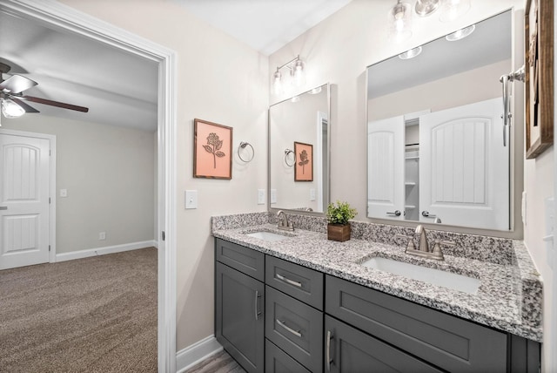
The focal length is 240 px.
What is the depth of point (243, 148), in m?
1.976
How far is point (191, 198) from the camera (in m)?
1.654
